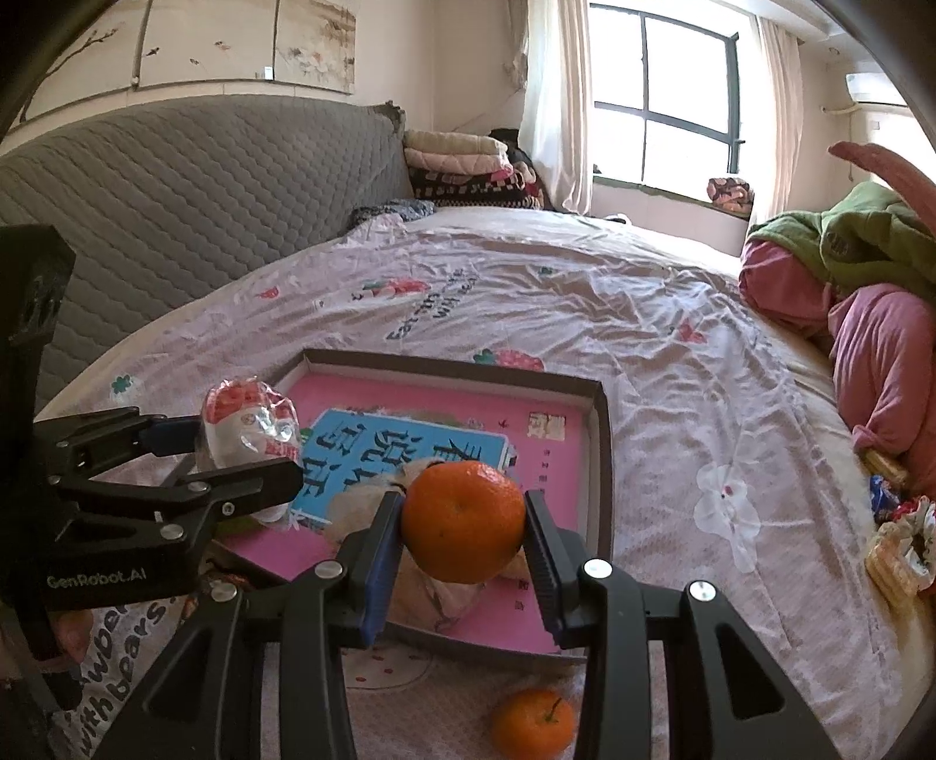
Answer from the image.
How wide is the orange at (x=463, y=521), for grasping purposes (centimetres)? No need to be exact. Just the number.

4

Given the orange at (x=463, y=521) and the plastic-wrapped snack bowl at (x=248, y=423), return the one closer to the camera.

orange

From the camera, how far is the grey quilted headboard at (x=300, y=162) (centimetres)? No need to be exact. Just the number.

88

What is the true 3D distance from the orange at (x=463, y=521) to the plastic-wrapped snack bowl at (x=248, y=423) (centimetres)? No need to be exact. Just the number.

10

